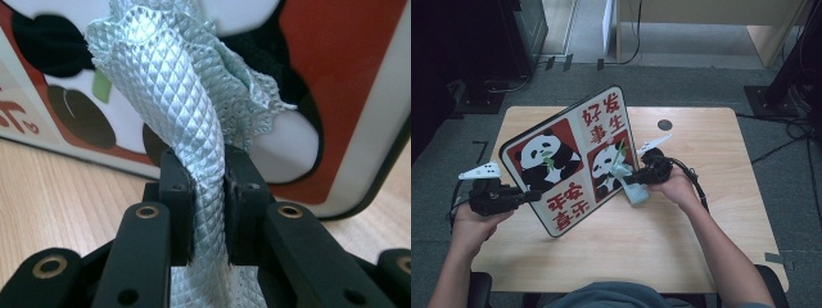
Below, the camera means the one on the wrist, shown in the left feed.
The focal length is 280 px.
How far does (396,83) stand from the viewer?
77 mm

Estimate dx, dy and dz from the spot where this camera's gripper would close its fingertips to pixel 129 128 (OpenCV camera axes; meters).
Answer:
(-0.034, -0.018, 0.016)

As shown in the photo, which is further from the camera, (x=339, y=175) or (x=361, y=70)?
(x=339, y=175)

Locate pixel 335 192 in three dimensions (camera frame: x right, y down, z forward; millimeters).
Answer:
(51, 15, 115)

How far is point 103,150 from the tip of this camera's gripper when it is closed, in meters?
0.07

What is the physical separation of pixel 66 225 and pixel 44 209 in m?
0.02

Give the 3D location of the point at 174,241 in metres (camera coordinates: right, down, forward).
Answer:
(-0.009, 0.024, 0.077)

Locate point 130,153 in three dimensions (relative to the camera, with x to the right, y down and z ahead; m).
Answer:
(-0.040, 0.000, 0.146)

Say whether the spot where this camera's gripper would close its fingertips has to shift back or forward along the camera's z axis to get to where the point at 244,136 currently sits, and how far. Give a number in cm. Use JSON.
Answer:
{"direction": "back", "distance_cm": 2.0}

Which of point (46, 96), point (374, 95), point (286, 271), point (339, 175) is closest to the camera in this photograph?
point (286, 271)

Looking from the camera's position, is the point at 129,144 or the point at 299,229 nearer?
the point at 299,229

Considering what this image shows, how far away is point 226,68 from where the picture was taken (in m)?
0.08

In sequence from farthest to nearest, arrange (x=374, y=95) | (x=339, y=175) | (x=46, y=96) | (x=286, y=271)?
(x=46, y=96), (x=339, y=175), (x=374, y=95), (x=286, y=271)

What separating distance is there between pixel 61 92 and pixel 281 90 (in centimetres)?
10.4

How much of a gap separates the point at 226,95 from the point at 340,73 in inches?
1.23

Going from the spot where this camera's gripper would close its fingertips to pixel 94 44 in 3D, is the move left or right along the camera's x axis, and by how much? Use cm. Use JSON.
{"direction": "left", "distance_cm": 3.1}

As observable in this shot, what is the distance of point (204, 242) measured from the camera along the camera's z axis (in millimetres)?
83

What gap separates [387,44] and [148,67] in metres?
0.06

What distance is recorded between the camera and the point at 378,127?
8.8cm

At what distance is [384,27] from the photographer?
68 millimetres

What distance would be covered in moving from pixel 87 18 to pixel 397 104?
0.09 meters

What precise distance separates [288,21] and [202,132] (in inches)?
1.46

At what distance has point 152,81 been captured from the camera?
7.8 cm

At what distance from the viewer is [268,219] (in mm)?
71

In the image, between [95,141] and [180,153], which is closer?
[180,153]

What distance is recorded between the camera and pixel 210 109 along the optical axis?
0.272 ft

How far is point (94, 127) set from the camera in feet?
0.46
